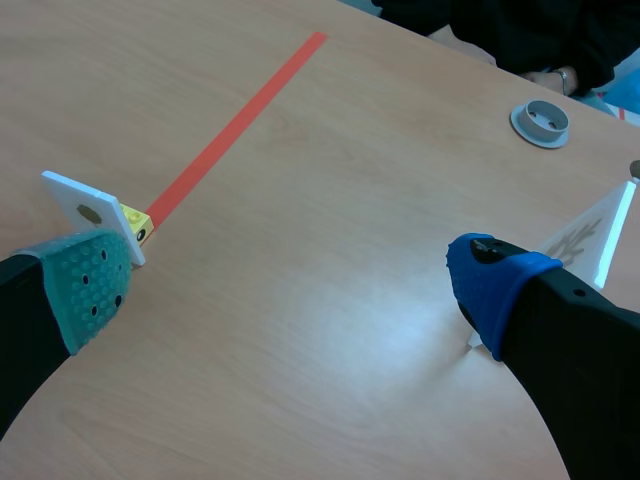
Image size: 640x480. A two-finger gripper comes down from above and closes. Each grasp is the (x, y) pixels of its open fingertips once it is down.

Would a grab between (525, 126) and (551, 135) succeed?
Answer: No

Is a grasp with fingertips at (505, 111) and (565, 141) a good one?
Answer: Yes

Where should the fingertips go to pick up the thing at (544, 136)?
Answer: [[507, 104], [566, 142]]

